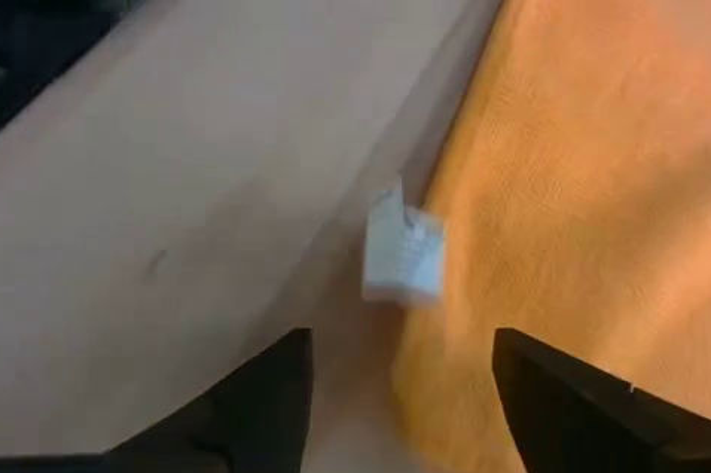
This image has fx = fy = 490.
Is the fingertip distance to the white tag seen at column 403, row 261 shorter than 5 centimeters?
Yep
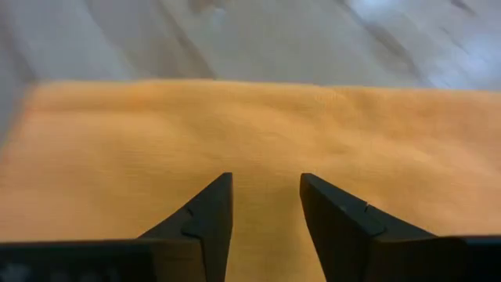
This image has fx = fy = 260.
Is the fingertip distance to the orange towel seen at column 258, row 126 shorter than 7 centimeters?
Yep
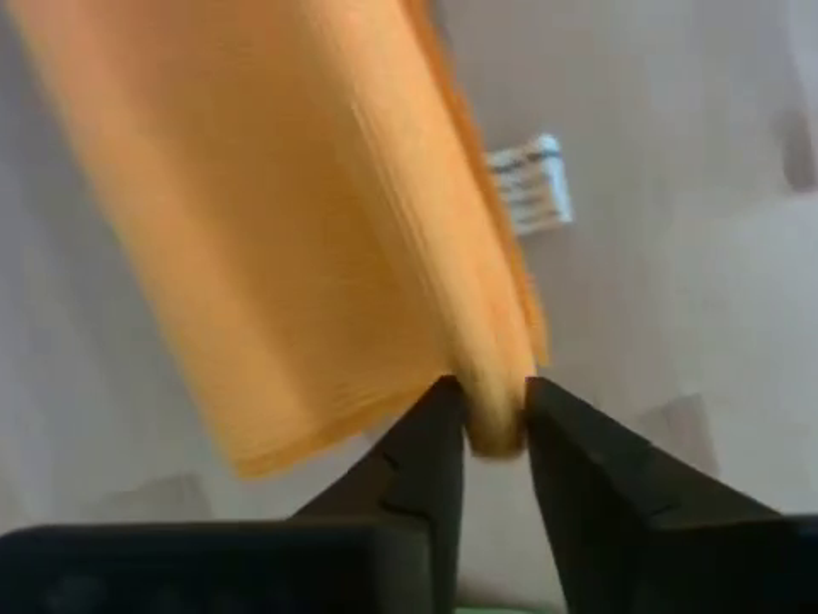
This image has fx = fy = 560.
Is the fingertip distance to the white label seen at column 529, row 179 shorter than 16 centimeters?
Yep
